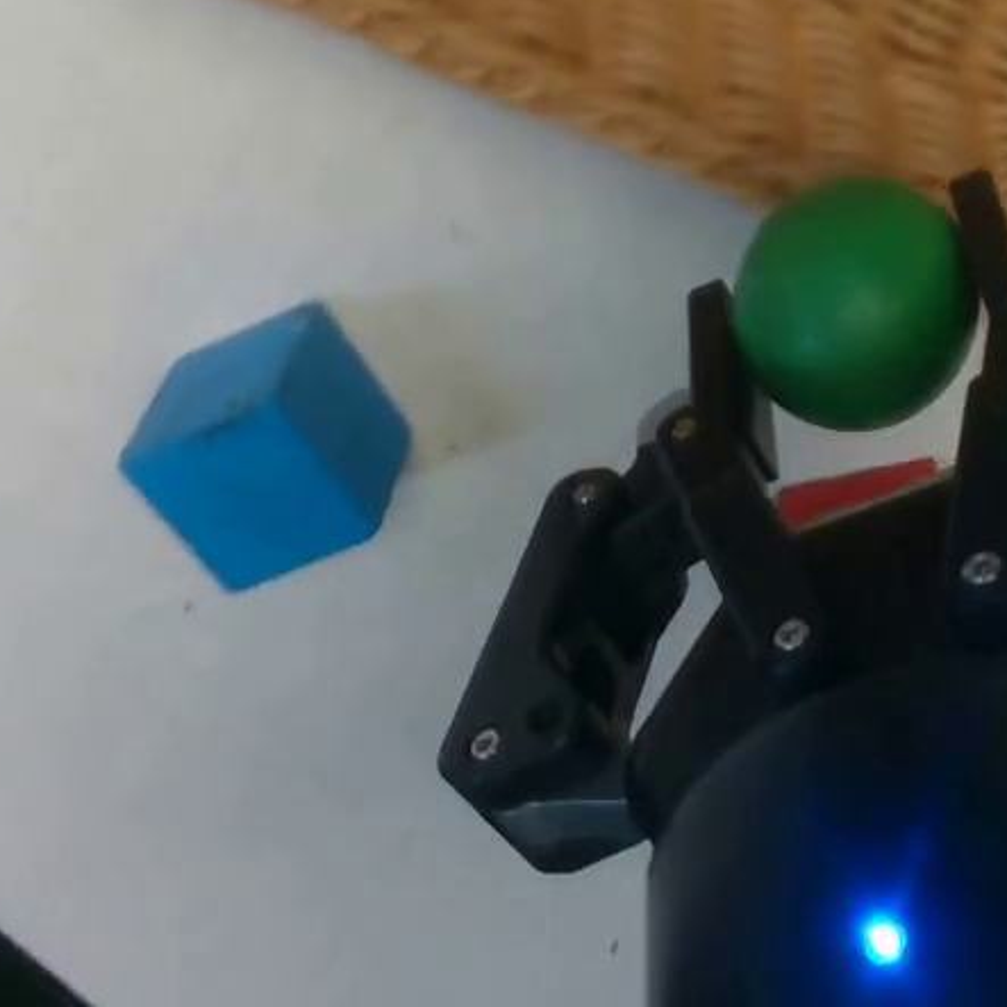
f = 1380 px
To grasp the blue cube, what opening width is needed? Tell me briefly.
Probably around 67 millimeters.
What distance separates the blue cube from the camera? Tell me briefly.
350 millimeters from the camera.
